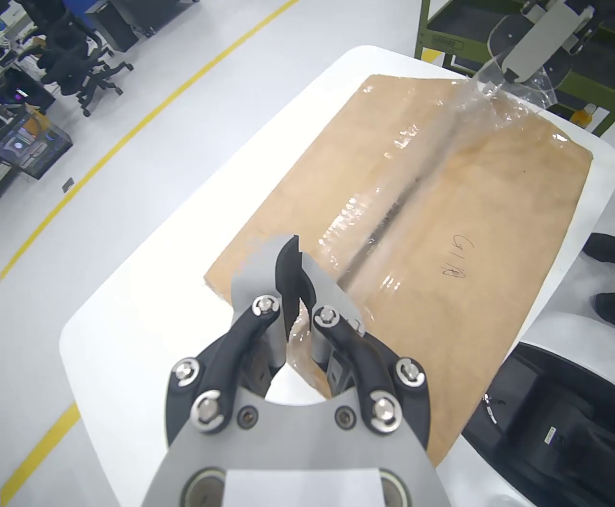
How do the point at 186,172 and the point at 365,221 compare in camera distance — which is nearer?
the point at 365,221

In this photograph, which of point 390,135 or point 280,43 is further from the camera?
point 280,43

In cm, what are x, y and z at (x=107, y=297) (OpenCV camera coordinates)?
(-40.3, 8.5, 46.3)

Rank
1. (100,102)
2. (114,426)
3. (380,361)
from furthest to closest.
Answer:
(100,102) → (114,426) → (380,361)

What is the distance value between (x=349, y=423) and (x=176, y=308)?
0.43 meters

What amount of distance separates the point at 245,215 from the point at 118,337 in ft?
1.11

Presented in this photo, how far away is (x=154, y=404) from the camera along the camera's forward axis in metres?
0.36

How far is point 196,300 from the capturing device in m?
0.41

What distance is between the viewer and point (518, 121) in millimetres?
198

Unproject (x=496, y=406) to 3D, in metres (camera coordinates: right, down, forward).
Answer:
(0.487, 0.372, 0.526)

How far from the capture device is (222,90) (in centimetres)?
167.7

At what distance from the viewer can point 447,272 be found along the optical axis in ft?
0.57

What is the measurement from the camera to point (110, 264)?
1.34 m

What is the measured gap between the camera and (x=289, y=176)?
24.8 centimetres

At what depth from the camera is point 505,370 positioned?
21.59 inches

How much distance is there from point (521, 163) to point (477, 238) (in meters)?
0.09

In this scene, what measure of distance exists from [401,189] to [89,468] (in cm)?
168.2

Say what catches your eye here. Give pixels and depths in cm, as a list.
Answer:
- blk pen scribble (456,262): 17.4 cm
